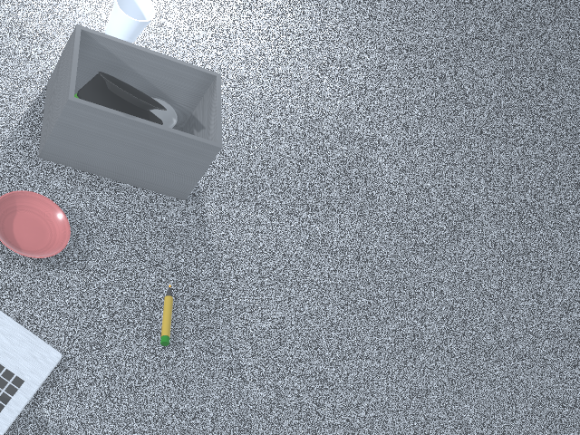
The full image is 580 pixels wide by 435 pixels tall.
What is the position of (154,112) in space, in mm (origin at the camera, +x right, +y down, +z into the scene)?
(-272, -210, 2190)

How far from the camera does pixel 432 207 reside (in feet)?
8.300

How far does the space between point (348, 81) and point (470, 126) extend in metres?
0.366

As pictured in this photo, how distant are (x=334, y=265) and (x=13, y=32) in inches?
31.78

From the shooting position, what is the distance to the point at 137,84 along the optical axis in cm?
216.6

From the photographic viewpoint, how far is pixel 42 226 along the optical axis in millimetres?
1944

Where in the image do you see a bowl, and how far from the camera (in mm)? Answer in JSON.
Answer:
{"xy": [33, 225], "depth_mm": 1935}

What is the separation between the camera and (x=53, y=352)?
1.793 metres

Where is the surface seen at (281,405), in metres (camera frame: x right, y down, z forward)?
(-0.016, 0.340, 1.973)

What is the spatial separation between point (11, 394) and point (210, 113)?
697mm

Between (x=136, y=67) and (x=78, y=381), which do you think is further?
(x=136, y=67)

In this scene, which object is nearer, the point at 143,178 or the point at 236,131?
the point at 143,178

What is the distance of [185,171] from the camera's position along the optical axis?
2089mm

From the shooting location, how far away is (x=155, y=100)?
2.168 metres

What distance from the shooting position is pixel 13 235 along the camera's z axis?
1902 mm

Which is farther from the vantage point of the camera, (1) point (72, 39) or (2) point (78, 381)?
(1) point (72, 39)

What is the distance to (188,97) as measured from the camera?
86.64 inches

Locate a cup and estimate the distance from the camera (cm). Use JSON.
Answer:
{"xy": [130, 19], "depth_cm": 225.2}

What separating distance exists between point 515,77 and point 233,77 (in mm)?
973
